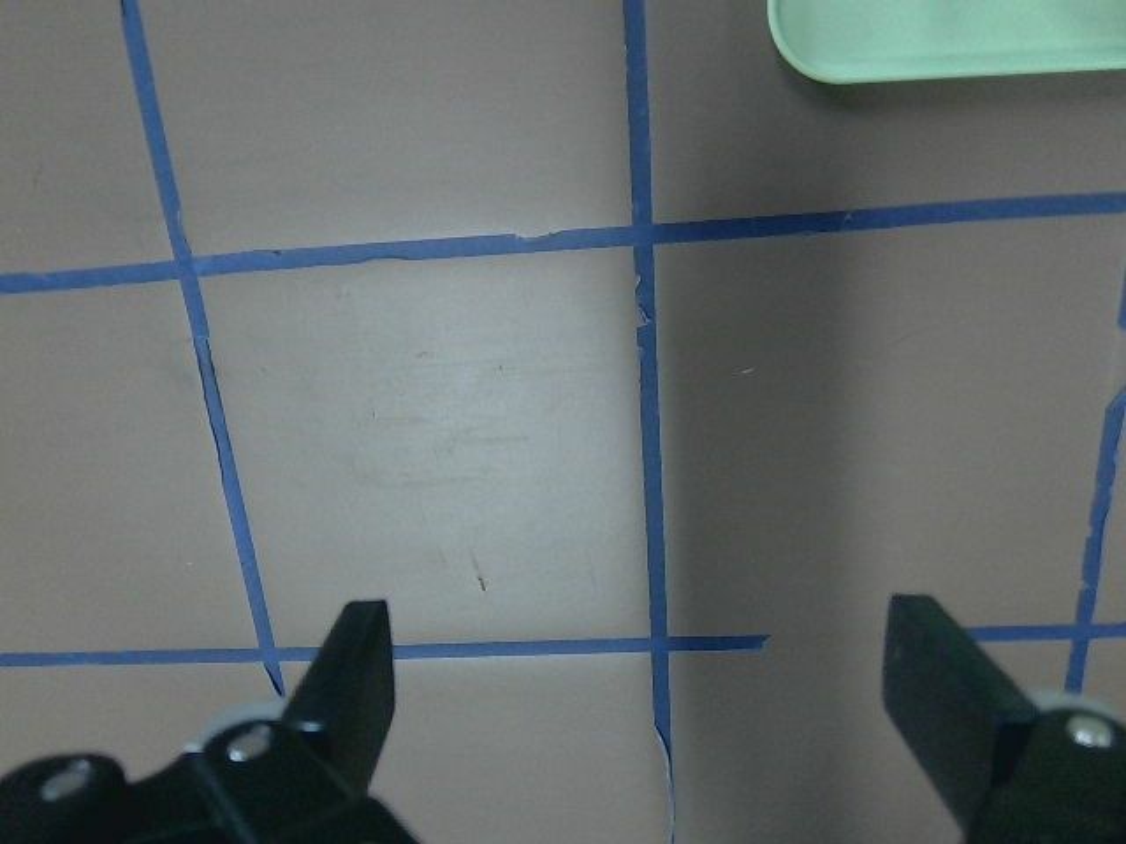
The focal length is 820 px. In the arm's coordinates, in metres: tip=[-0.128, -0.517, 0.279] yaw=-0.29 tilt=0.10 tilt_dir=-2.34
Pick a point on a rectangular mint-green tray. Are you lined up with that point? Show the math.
Rectangular mint-green tray: pixel (838, 43)
Spot straight below the gripper: (636, 335)
Offset right in the image ≈ 0.092 m
Offset up in the image ≈ 0.136 m
Image right, in the arm's axes = (cos(yaw), sin(yaw)) = (cos(-0.29), sin(-0.29)) = (0.958, -0.286)
Image up, in the arm's axes = (-sin(yaw), cos(yaw)) = (0.286, 0.958)
Move = offset right · image right + offset up · image up = 0.092 · (0.958, -0.286) + 0.136 · (0.286, 0.958) = (0.127, 0.104) m
New position = tip + move = (-0.128, -0.517) + (0.127, 0.104) = (-0.001, -0.413) m
Distance to move = √(0.127² + 0.104²) = 0.164 m
Lined up (within 0.02 m)? 0.164 ≥ 0.02, so no
